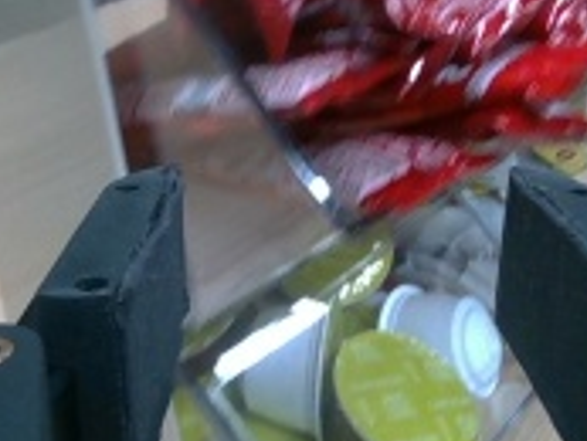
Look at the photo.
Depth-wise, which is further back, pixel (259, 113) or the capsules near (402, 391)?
The capsules near (402, 391).

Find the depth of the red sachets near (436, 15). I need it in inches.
~5.5 inches.

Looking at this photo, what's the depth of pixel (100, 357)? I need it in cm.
~7.2 centimeters.

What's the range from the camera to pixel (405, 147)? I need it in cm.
~13.4 centimeters.

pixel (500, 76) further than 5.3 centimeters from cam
Yes.

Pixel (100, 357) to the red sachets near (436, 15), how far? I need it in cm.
~9.7 centimeters.

